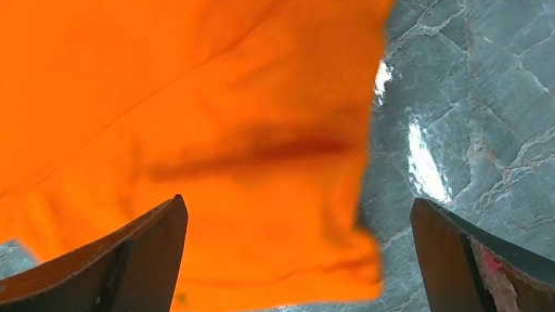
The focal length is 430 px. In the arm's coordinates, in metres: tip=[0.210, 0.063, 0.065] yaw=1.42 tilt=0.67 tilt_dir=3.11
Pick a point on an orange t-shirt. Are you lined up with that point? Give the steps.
Orange t-shirt: at (165, 43)
Spot straight below the gripper: (309, 173)
Gap right in the image ≈ -0.065 m
Gap up in the image ≈ 0.061 m
Image right, in the arm's axes = (cos(yaw), sin(yaw)) = (cos(1.42), sin(1.42)) = (0.150, 0.989)
Image up, in the arm's axes = (-sin(yaw), cos(yaw)) = (-0.989, 0.150)
Move = gap right × image right + gap up × image up = -0.065 × (0.150, 0.989) + 0.061 × (-0.989, 0.150) = (-0.070, -0.055) m
New position = tip + move = (0.210, 0.063) + (-0.070, -0.055) = (0.140, 0.008) m
Length of the move = √((-0.070)² + (-0.055)²) = 0.089 m
Lined up (within 0.02 m)? 0.089 ≥ 0.02, so no
